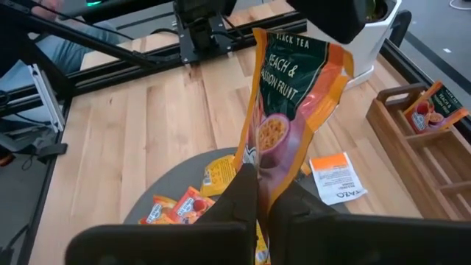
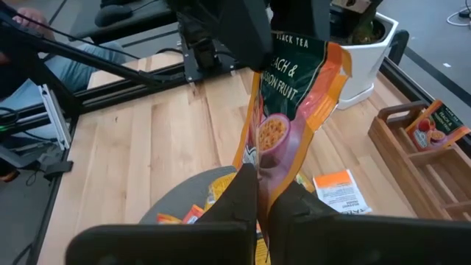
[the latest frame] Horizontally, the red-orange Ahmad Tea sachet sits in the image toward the right.
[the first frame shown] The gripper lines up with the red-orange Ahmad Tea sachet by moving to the right.
